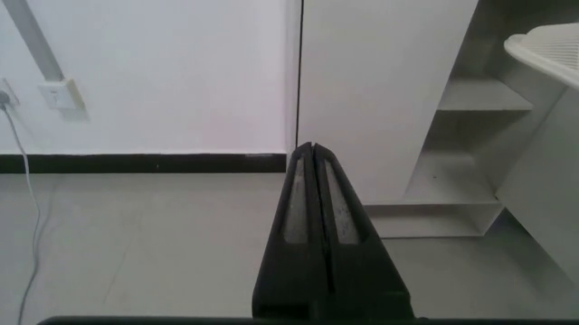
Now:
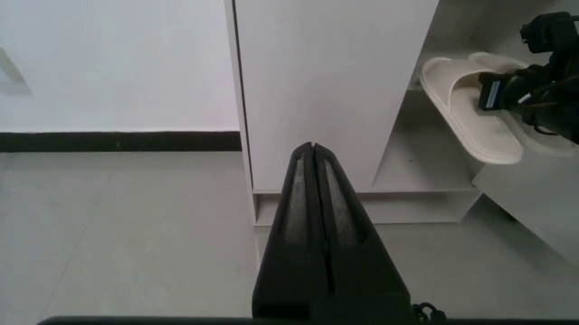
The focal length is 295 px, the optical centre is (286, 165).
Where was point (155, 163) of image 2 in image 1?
[193, 183]
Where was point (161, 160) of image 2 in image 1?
[198, 180]
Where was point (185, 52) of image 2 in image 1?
[230, 81]
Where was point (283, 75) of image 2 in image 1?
[335, 95]
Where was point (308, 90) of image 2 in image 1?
[355, 108]
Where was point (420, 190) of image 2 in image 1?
[447, 202]
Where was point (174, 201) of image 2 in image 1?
[213, 218]
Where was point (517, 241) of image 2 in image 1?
[541, 253]
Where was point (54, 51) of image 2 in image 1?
[116, 80]
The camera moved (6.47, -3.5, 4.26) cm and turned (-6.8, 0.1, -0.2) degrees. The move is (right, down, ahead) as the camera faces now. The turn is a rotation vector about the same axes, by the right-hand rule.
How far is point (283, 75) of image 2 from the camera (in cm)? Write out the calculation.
Same point in image 1: (335, 95)
Lens distortion: small
Without the rotation = (335, 95) rotated by (6.8, -0.1, 0.2) degrees = (337, 57)
Shift in x = 337 - 283 = 54 px
Pixels from centre = 337 - 286 = 51 px
Depth = (focal length × move right - pixels from centre × move ahead) / shift = (295 × 6.47 - 51 × 4.26) / 54 = (1908.65 - 217.26) / 54 = 1691.39 / 54 = 31.3 cm
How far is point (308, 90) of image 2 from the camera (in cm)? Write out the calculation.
Same point in image 1: (355, 108)
Lens distortion: small
Without the rotation = (355, 108) rotated by (6.8, -0.1, 0.2) degrees = (357, 71)
Shift in x = 357 - 308 = 49 px
Pixels from centre = 357 - 286 = 71 px
Depth = (focal length × move right - pixels from centre × move ahead) / shift = (295 × 6.47 - 71 × 4.26) / 49 = (1908.65 - 302.46) / 49 = 1606.19 / 49 = 32.8 cm
